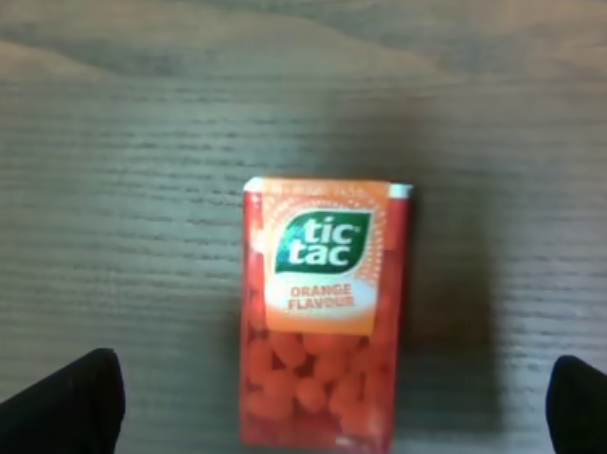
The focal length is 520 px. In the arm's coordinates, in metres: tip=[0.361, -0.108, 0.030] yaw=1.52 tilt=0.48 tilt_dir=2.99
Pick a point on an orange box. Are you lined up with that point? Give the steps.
Orange box: pixel (325, 315)
Where the gripper would land: (326, 355)
Error right in the image ~ 0.000 m
Error up in the image ~ 0.009 m
Image right, in the arm's axes = (cos(yaw), sin(yaw)) = (cos(1.52), sin(1.52)) = (0.051, 0.999)
Image up, in the arm's axes = (-sin(yaw), cos(yaw)) = (-0.999, 0.051)
Move = error right * image right + error up * image up = 0.000 * (0.051, 0.999) + 0.009 * (-0.999, 0.051) = (-0.009, 0.000) m
New position = tip + move = (0.361, -0.108) + (-0.009, 0.000) = (0.352, -0.108) m
Distance to move = sqrt((-0.009)**2 + 0.000**2) = 0.009 m
Lined up (within 0.02 m)? 0.009 < 0.02, so yes
